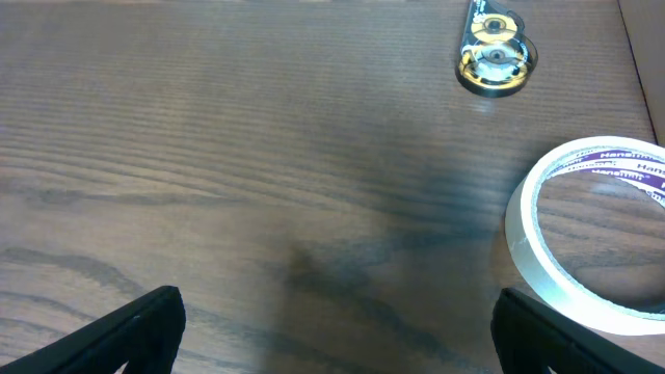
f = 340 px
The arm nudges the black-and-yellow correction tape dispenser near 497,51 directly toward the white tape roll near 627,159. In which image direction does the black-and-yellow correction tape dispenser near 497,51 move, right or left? right
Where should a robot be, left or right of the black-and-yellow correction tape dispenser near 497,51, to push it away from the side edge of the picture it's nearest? right
